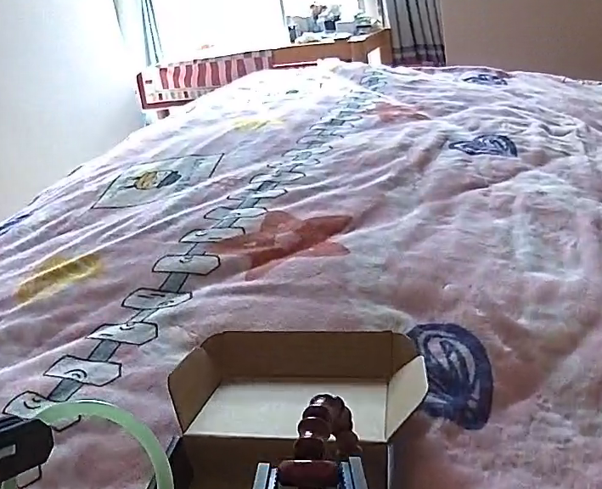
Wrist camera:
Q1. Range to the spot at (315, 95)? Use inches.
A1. 49.1

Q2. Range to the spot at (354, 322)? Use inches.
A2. 18.4

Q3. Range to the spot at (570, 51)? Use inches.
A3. 67.4

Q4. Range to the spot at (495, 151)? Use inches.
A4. 32.5

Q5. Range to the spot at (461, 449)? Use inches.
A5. 13.3

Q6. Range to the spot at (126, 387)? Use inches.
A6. 16.8

